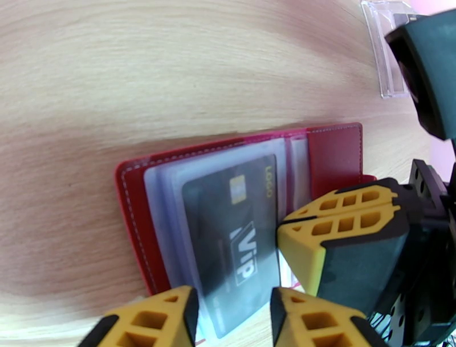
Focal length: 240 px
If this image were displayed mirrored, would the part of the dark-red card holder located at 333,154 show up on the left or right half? Left.
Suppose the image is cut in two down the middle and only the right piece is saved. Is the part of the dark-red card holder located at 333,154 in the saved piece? Yes.
